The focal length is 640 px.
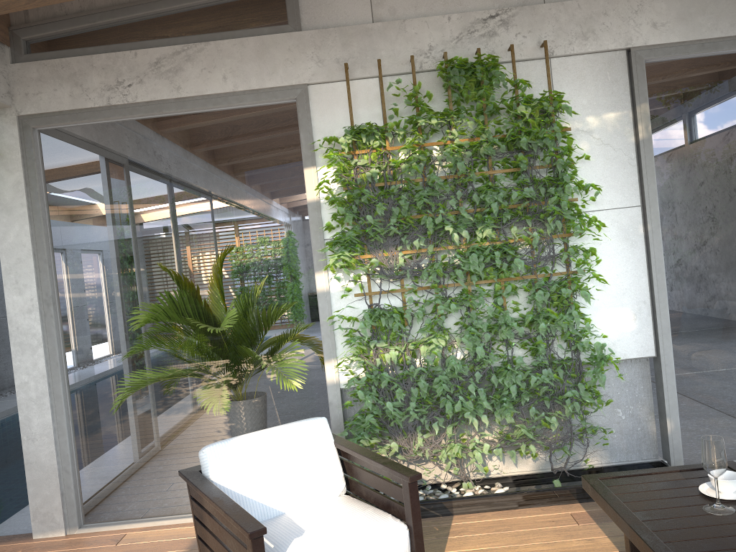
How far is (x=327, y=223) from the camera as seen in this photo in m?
3.85

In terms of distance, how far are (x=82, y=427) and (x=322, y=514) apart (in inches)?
79.9

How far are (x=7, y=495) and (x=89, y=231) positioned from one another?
2729 mm

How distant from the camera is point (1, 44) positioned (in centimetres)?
392

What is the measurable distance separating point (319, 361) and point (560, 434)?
1.54m

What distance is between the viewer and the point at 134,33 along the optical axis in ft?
13.1

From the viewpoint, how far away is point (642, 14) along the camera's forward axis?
3.89 m

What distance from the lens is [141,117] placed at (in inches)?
158

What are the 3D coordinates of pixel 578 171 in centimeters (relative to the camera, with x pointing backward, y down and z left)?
(-395, -65, -130)

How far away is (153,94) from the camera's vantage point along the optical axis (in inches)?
155

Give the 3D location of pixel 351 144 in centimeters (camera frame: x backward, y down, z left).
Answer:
(-387, -80, 10)

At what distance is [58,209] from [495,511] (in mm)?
3250

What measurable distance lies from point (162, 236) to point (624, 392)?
3.09 meters

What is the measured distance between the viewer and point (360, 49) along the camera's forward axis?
3.92m

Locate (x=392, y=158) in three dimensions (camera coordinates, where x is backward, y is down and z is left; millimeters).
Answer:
(-3750, -691, -146)

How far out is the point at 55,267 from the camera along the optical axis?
404 cm

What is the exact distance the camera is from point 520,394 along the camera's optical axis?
152 inches

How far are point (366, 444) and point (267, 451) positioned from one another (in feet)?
2.94
